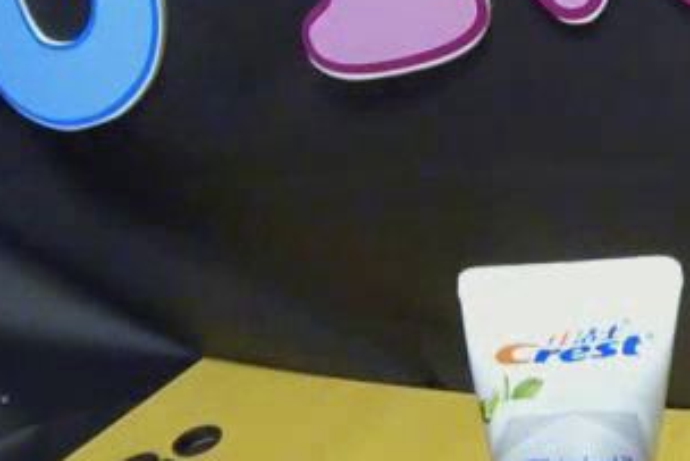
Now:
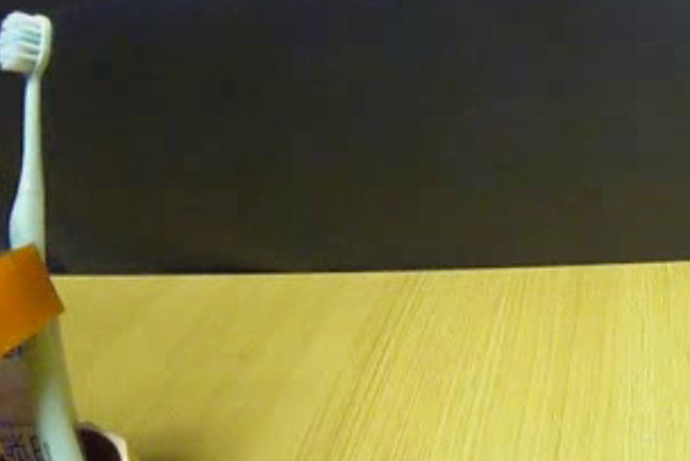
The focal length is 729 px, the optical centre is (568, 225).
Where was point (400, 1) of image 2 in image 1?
out of view
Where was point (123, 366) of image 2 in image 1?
out of view
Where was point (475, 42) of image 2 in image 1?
out of view
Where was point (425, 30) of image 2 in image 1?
out of view
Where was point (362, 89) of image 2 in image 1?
out of view
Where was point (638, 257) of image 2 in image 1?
out of view
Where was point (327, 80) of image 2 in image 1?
out of view
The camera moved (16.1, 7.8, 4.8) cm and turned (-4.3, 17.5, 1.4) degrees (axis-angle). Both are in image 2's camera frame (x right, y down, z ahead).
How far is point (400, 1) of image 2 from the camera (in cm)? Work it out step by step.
Same point in image 1: out of view, so can't triangulate
Depth ≈ 35.4 cm
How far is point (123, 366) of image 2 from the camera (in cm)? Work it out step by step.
Same point in image 1: out of view, so can't triangulate
Depth ≈ 39.1 cm
